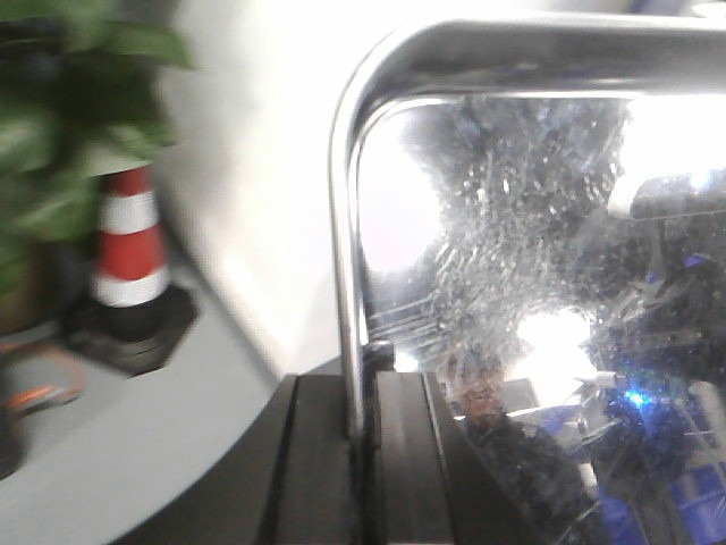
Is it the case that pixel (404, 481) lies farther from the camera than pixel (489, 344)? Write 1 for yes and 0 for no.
0

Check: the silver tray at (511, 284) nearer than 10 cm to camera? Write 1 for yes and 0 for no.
0

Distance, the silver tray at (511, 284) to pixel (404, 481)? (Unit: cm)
About 10.4 cm, straight-line.

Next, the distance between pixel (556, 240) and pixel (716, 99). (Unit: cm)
Approximately 8.0 cm.

